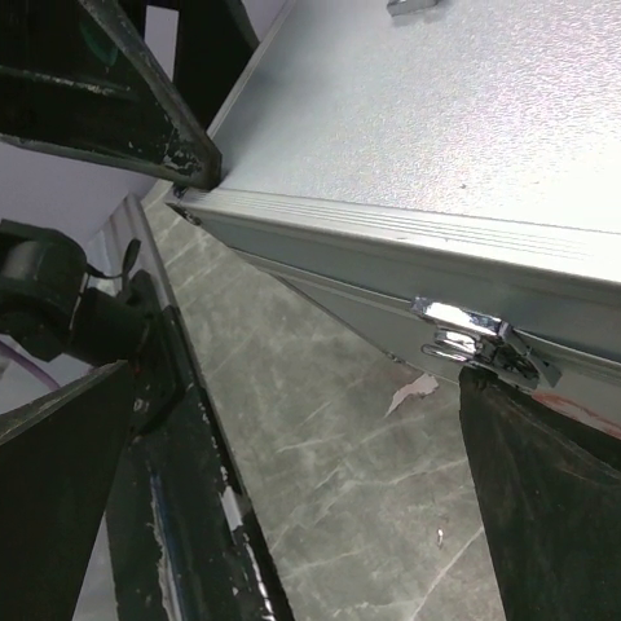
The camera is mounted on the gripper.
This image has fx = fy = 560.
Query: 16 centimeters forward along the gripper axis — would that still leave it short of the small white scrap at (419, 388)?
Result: Nope.
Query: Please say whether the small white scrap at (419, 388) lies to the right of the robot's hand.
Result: Yep.
